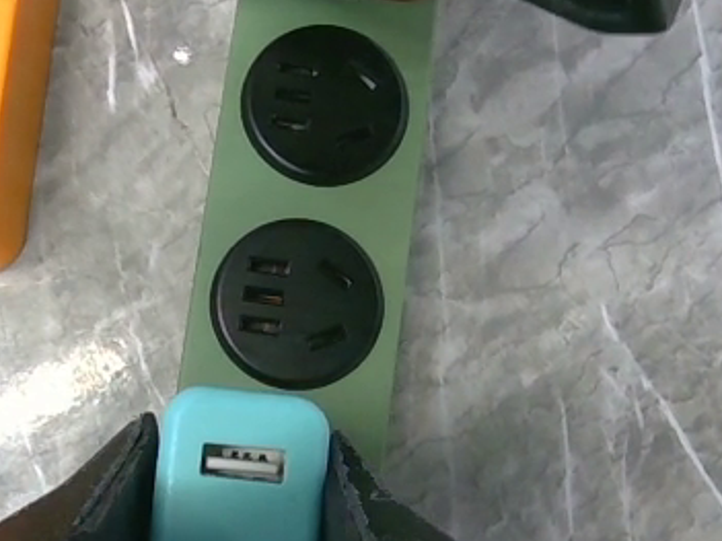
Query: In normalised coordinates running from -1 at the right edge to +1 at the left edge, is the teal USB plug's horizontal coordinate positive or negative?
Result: positive
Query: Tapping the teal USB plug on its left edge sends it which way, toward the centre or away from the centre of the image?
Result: toward the centre
